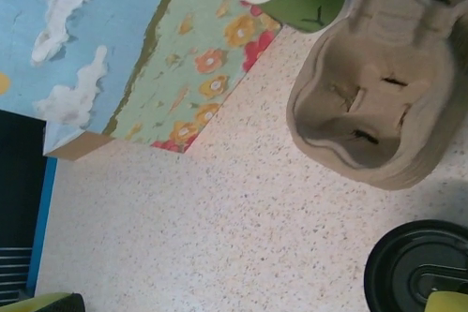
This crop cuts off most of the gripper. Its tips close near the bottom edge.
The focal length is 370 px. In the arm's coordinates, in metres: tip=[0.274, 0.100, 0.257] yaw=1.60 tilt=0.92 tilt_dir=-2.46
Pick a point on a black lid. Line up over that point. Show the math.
Black lid: pixel (424, 257)
Going straight down, the gripper lands at: (439, 274)
Offset right in the picture ≈ -0.009 m
Offset up in the picture ≈ 0.012 m
Picture right, in the arm's axes = (cos(yaw), sin(yaw)) = (cos(1.60), sin(1.60)) = (-0.029, 1.000)
Picture up, in the arm's axes = (-sin(yaw), cos(yaw)) = (-1.000, -0.029)
Move = offset right · picture right + offset up · picture up = -0.009 · (-0.029, 1.000) + 0.012 · (-1.000, -0.029) = (-0.012, -0.009) m
Goal = tip + move = (0.274, 0.100) + (-0.012, -0.009) = (0.262, 0.091) m
Length of the move = √((-0.012)² + (-0.009)²) = 0.015 m
Lined up before the move (within 0.02 m)? 0.015 < 0.02, so yes
